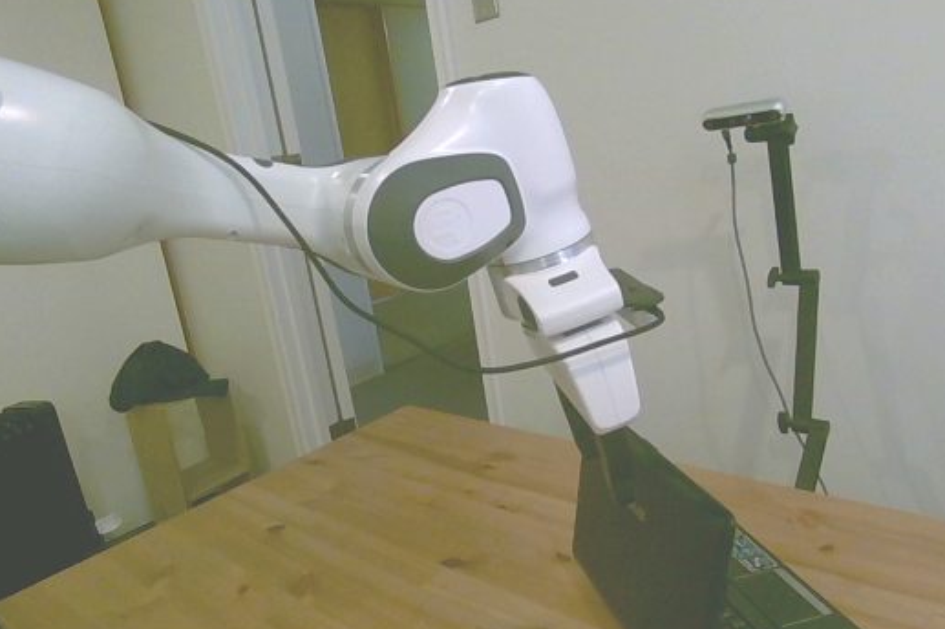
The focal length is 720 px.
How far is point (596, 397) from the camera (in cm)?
50.1
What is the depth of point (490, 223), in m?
0.477
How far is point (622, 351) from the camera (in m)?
0.500
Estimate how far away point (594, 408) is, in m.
0.503
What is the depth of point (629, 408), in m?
0.508
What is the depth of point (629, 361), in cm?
50.1
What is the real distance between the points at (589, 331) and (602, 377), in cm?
3.3
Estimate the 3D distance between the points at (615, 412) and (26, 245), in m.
0.362
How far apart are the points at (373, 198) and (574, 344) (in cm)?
16.6
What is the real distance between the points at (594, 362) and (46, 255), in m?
0.329
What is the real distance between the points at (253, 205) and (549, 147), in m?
0.216
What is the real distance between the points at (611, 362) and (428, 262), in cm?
14.3
